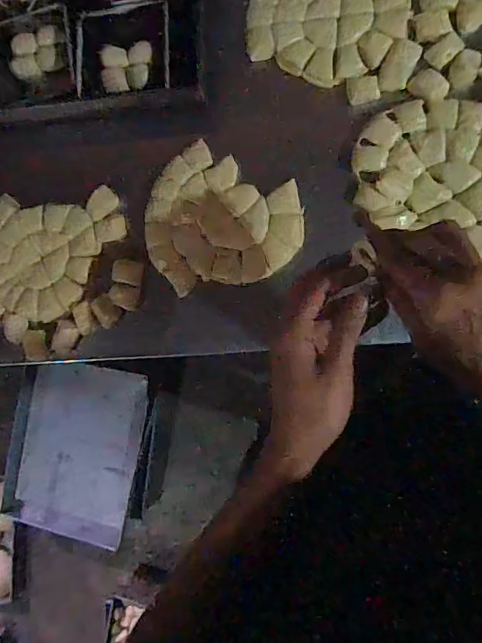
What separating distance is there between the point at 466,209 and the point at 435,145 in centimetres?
7.8

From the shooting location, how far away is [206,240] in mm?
537

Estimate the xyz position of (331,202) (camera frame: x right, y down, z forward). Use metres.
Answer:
(0.105, -0.139, 0.516)

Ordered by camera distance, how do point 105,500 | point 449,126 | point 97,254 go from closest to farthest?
point 449,126
point 97,254
point 105,500

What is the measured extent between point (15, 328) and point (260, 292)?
31.9 centimetres

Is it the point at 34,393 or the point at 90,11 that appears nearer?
the point at 90,11

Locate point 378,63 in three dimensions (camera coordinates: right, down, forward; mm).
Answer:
(156, -295, 493)

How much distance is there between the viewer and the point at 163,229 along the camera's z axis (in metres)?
0.541

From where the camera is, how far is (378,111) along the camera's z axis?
0.496 metres

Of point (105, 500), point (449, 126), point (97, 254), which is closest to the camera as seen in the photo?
point (449, 126)

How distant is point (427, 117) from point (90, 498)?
136.3 cm

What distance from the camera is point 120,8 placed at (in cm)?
51.4

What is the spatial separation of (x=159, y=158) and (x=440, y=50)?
341 millimetres

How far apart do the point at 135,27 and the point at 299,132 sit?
9.34 inches

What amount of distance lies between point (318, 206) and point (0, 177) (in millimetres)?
412

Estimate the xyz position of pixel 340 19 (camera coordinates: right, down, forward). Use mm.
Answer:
(114, -348, 494)

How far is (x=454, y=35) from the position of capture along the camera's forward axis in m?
0.473

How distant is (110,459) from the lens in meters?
1.406

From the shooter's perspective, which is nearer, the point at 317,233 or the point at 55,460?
the point at 317,233

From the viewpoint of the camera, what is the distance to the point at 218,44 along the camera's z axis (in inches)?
20.51

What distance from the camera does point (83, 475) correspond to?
1.432 meters

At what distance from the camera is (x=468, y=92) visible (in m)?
0.477
